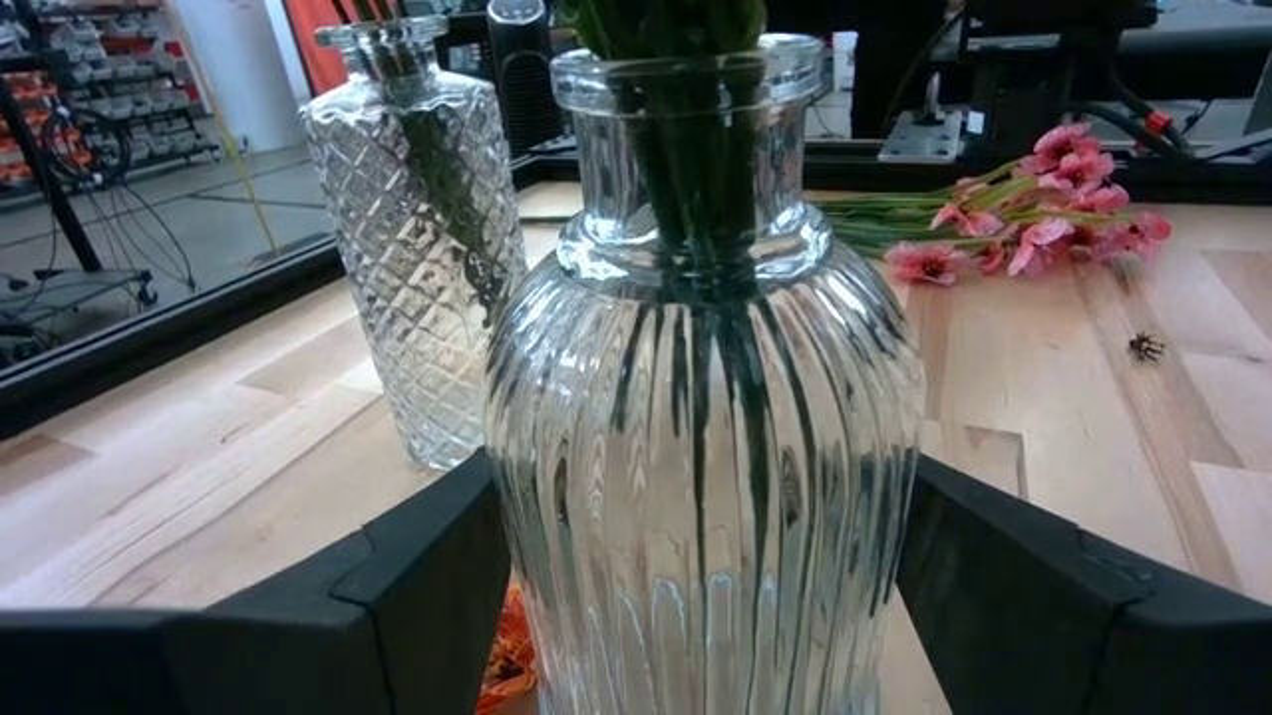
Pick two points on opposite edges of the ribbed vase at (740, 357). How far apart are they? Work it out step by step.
True size ~ 5.8 cm
Edges: (489, 357), (917, 357)
Size in pixels = 917 - 489 = 428 px
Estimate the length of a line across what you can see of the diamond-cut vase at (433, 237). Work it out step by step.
True size ~ 5.2 cm
Edges: (342, 259), (517, 218)
Size in pixels = sqrt((517 - 342)**2 + (259 - 218)**2) = 180 px
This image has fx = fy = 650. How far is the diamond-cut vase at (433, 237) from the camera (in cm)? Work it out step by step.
Depth = focal length * true size / size in pixels = 650 * 5.2 / 180 = 18.8 cm
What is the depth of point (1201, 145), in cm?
40.4
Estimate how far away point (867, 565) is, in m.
0.087
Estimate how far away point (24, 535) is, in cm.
20.3
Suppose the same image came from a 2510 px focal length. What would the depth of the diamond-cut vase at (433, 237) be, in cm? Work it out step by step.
Depth = focal length * true size / size in pixels = 2510 * 5.2 / 180 = 72.5 cm
